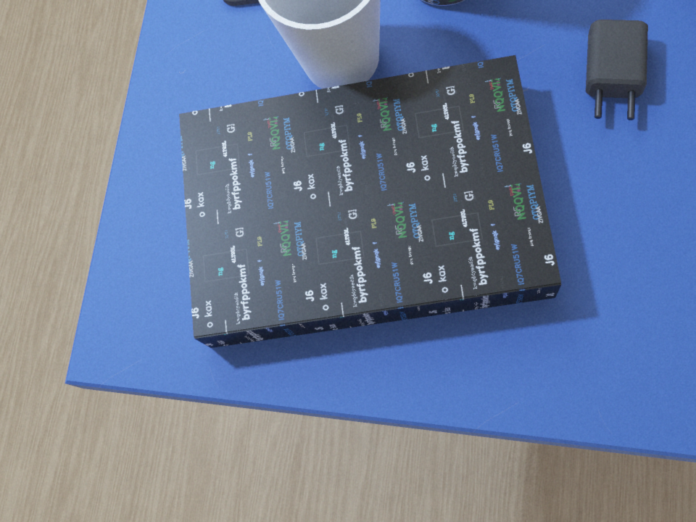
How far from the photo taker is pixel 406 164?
1.566ft

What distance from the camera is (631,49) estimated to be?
1.605 feet

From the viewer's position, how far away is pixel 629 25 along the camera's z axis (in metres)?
0.494

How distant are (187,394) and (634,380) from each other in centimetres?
25.9

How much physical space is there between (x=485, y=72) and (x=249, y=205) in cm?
16.1

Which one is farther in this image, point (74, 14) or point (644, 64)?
point (74, 14)

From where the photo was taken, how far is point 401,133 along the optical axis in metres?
0.483

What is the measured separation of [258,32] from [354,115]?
11.2 cm

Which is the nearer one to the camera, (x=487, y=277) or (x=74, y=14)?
(x=487, y=277)

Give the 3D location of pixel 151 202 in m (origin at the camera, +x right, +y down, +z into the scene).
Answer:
(-0.127, -0.038, 0.530)

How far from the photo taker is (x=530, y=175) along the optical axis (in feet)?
1.526

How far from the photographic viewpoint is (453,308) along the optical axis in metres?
0.472

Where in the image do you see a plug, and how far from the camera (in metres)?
(617,61), 0.488 metres

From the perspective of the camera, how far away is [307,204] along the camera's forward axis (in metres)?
0.479

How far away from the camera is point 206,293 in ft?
1.550

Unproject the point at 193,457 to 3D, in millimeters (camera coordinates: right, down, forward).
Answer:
(-242, 308, 1287)

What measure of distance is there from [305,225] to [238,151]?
6.4 cm

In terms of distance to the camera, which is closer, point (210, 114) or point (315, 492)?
point (210, 114)
